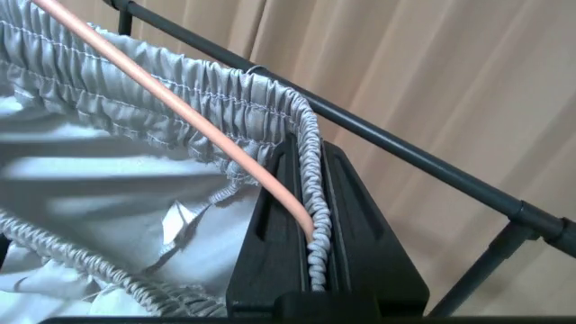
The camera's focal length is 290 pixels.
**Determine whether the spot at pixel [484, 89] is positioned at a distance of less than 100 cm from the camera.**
yes

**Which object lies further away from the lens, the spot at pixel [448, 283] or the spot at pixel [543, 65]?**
spot at pixel [448, 283]

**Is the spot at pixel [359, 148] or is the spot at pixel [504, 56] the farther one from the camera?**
spot at pixel [359, 148]

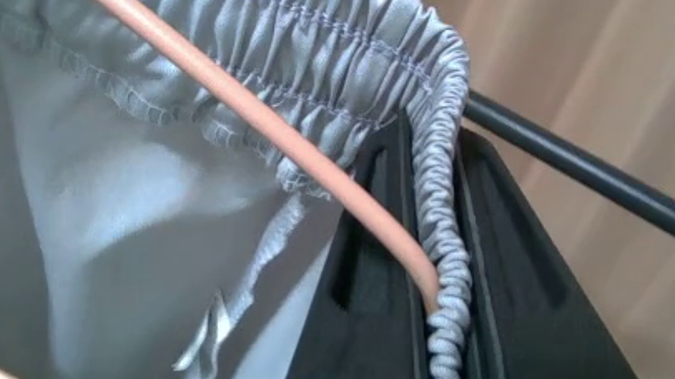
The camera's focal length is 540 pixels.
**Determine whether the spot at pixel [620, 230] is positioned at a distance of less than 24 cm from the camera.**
no

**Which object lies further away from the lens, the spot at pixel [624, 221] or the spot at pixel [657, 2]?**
spot at pixel [624, 221]

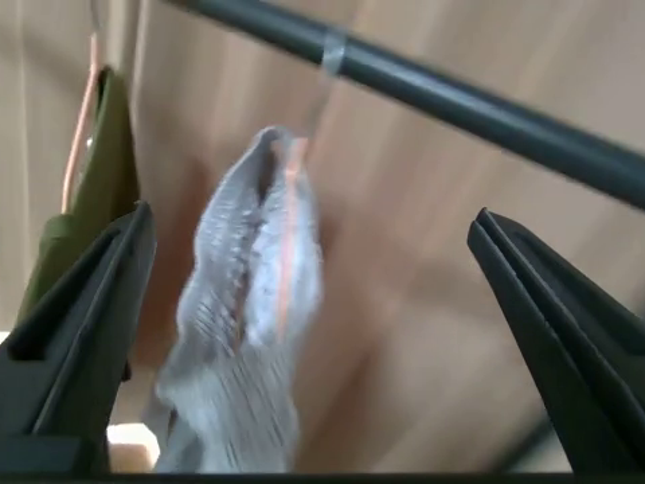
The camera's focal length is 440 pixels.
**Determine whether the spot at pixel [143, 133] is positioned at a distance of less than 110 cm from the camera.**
yes

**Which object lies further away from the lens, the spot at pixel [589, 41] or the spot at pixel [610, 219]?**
spot at pixel [610, 219]

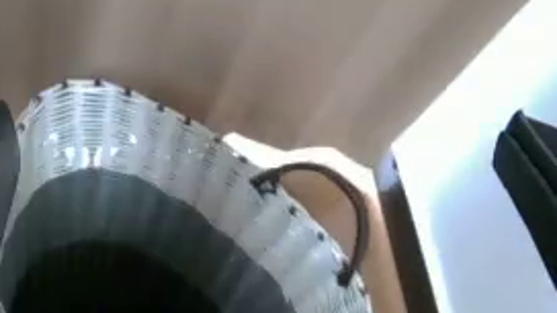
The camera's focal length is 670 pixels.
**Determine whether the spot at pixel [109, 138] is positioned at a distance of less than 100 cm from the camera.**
yes

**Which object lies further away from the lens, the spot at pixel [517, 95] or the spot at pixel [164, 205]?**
spot at pixel [517, 95]

